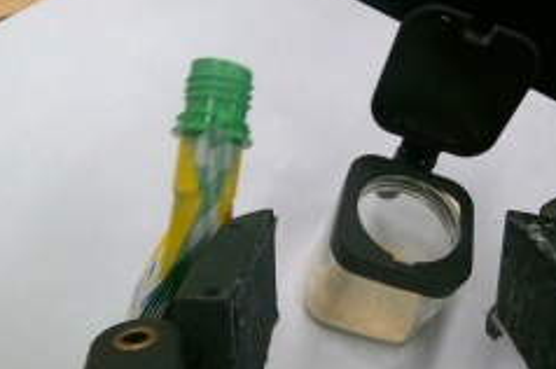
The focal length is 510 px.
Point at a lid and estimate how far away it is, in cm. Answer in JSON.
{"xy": [461, 68], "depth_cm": 25.5}
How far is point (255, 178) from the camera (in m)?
0.36
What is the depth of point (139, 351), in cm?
6.8
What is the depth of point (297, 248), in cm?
33.7
